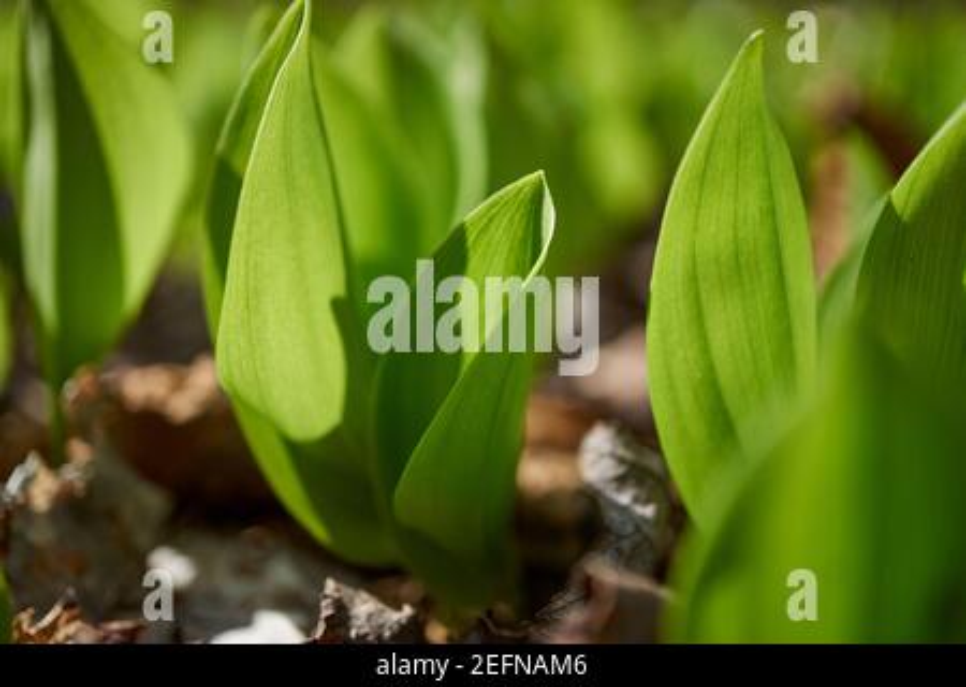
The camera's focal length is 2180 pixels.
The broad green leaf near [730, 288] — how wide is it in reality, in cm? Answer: around 2.9 cm
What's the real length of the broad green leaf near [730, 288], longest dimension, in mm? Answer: around 90 mm
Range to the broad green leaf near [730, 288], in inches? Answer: around 15.8 in
